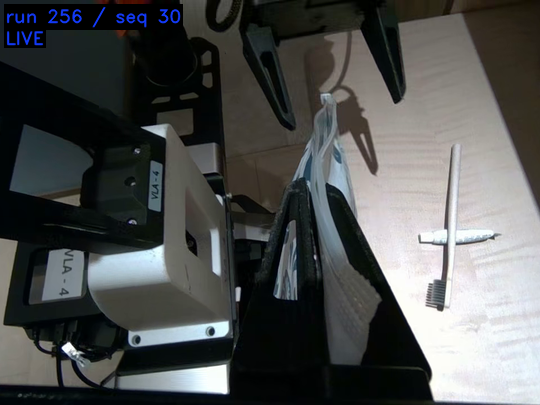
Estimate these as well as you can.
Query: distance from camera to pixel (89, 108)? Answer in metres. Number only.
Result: 0.252
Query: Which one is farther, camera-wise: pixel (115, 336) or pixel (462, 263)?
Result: pixel (115, 336)
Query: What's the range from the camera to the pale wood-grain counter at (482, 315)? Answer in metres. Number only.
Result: 0.327
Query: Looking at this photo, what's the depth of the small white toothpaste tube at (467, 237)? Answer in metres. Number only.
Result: 0.346
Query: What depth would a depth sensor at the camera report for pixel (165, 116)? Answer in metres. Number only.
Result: 0.604
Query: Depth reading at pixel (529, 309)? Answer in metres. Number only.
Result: 0.322
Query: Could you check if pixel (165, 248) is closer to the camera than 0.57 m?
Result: yes
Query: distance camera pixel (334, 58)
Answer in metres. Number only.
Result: 0.469
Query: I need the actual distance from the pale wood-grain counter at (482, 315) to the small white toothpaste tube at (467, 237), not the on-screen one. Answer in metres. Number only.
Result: 0.073
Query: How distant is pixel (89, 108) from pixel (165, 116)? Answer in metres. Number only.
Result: 0.364
